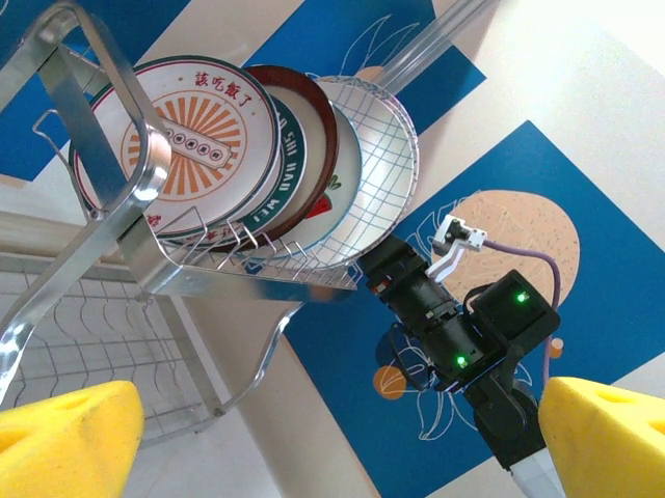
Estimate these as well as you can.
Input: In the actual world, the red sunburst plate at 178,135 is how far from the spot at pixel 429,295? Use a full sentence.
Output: A straight line from the red sunburst plate at 178,135 to the spot at pixel 429,295 would be 28.9 centimetres long.
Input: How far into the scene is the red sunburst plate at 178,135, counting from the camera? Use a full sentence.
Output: In this image, the depth of the red sunburst plate at 178,135 is roughly 35.8 centimetres.
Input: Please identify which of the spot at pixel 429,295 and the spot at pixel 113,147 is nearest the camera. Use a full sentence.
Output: Of the spot at pixel 113,147 and the spot at pixel 429,295, the one nearer the lens is the spot at pixel 113,147.
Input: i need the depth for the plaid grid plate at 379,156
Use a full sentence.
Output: The camera depth at the plaid grid plate at 379,156 is 49.2 centimetres.
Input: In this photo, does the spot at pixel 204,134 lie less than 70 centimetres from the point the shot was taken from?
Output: Yes.
